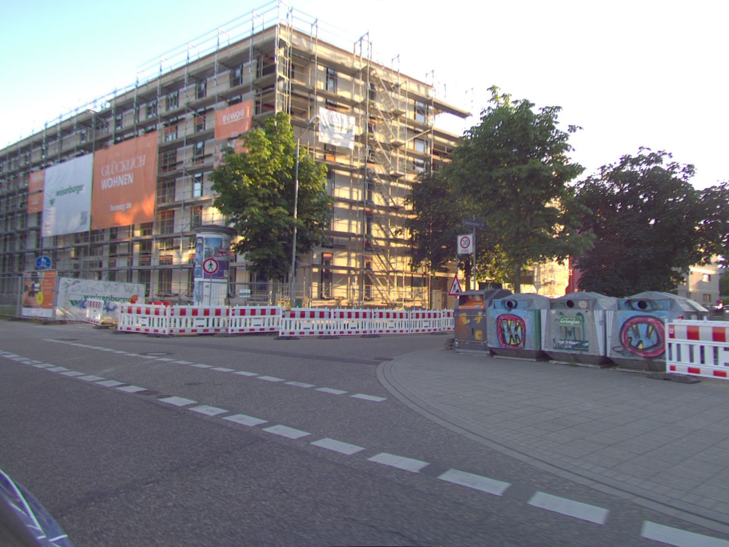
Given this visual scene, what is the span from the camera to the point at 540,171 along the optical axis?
1191 cm

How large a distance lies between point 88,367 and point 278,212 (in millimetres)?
10405

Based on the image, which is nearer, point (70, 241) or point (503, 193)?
point (503, 193)

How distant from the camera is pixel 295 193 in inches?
781

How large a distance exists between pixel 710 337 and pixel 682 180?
443 inches

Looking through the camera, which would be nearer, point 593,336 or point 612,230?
point 593,336

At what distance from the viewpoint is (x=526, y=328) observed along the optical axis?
1074 cm

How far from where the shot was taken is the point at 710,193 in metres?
16.9

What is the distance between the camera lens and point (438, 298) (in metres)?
34.6

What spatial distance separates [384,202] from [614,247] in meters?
15.8

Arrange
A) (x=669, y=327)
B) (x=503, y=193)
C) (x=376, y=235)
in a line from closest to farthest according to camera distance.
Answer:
(x=669, y=327) → (x=503, y=193) → (x=376, y=235)

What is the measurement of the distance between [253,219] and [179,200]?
484 inches

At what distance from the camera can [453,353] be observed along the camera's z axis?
44.7 ft

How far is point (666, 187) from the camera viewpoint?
1695cm

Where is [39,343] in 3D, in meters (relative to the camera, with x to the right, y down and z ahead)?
(-9.84, 2.08, 14.20)

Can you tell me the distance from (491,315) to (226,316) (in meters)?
10.1

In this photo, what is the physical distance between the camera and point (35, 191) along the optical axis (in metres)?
43.0

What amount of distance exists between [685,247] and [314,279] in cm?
1847

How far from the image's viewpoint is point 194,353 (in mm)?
11756

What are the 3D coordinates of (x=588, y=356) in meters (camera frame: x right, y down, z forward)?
(4.91, 1.76, 9.78)

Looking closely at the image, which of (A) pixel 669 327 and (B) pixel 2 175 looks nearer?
(A) pixel 669 327

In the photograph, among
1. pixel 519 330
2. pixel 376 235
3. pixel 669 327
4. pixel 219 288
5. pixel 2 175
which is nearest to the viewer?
pixel 669 327

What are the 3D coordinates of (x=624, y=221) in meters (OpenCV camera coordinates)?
(10.21, -1.98, 17.42)
